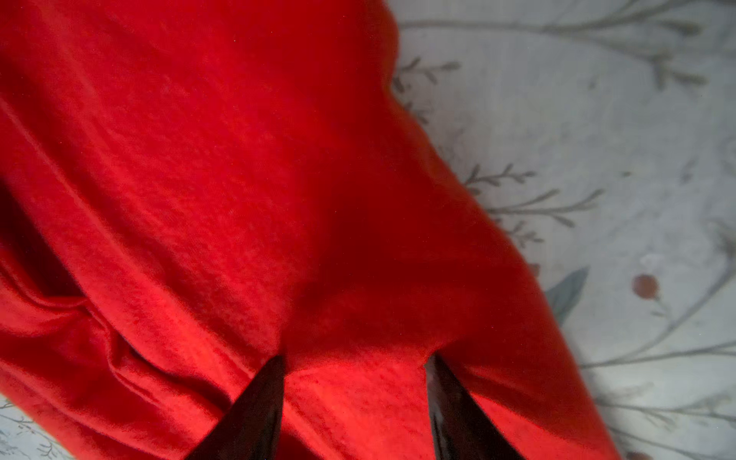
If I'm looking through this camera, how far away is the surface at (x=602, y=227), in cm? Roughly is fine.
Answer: 7 centimetres.
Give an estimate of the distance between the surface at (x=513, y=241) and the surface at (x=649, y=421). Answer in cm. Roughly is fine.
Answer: 8 centimetres.
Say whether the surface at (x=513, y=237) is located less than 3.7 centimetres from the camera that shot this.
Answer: Nope.
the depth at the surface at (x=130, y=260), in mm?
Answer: 91 millimetres.
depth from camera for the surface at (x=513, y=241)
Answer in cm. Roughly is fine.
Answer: 7 centimetres.
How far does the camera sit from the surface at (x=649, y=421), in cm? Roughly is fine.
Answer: 9 centimetres.
